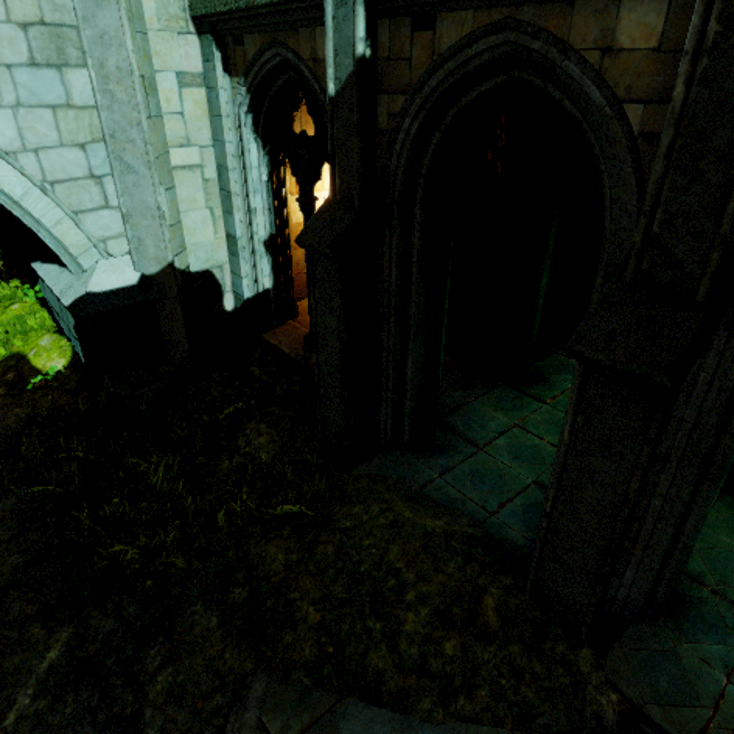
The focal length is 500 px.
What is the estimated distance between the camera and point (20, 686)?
4.61 metres

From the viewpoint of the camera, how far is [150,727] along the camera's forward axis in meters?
4.34

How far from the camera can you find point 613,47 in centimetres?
305

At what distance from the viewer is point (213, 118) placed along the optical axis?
6947 millimetres

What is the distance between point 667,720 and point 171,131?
830 centimetres

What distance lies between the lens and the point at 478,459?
6.54 meters

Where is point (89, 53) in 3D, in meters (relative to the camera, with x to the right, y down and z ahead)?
(-3.25, -3.69, 5.77)

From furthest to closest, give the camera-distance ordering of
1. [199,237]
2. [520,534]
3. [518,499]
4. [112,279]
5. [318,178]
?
1. [199,237]
2. [112,279]
3. [318,178]
4. [518,499]
5. [520,534]

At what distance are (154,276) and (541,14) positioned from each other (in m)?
5.83

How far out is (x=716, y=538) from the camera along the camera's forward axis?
5376 millimetres

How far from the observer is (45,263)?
7.93 metres

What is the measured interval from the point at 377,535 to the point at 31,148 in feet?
20.3

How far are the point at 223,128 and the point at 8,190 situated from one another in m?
2.76

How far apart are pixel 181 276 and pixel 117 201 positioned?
1.29 m

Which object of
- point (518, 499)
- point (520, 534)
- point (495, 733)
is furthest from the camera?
point (518, 499)

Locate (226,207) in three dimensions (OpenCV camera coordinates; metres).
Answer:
(-2.14, -2.45, 7.55)

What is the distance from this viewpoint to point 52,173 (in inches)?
248

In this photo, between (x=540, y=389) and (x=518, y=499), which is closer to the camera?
(x=518, y=499)

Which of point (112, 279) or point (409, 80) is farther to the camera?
point (112, 279)

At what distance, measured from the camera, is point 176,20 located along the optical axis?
20.6ft

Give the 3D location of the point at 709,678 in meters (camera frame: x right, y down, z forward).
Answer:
(2.83, 2.56, 4.15)

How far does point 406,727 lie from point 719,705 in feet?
8.17

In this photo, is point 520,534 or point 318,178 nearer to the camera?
point 520,534
